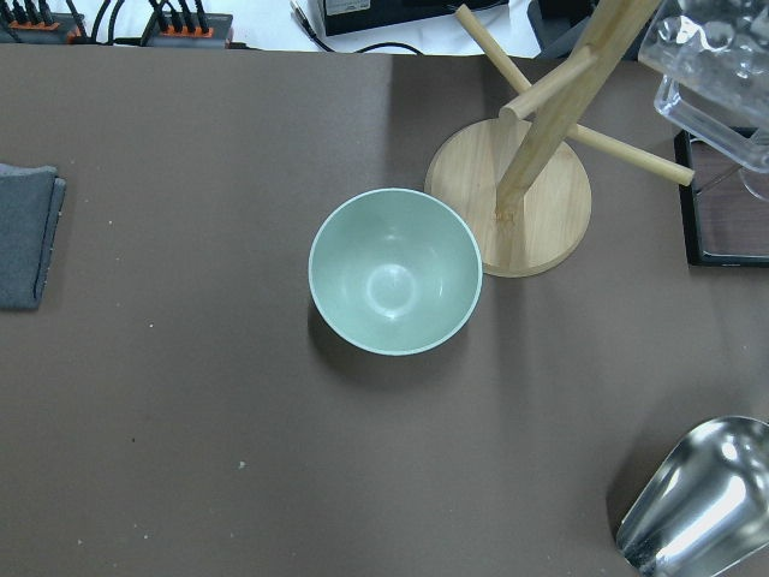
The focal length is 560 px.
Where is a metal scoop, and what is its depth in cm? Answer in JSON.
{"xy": [698, 519], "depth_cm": 43.0}
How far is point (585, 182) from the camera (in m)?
0.505
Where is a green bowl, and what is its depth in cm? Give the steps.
Pixel: (397, 273)
Endpoints: (309, 272), (481, 272)
Size in the image = 481 - 309 = 172 px
Real size ≈ 13.3 cm
Distance from the camera = focal length × real size / size in the image = 560 × 13.3 / 172 = 43.3 cm
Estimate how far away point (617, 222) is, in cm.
50.7
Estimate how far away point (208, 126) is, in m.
0.515
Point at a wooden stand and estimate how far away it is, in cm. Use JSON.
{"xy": [508, 173], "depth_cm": 45.2}
